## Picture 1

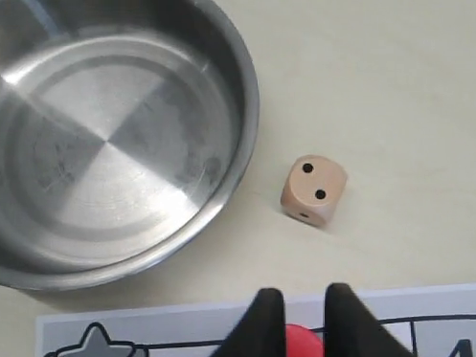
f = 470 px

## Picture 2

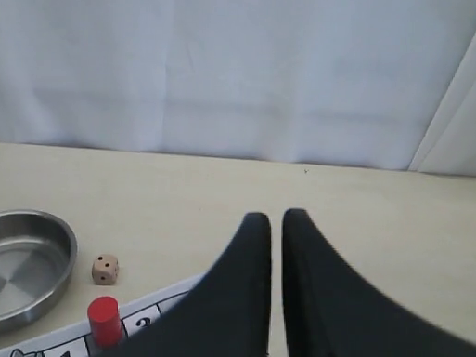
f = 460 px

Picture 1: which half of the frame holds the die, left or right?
Right.
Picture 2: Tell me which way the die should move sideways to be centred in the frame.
Right.
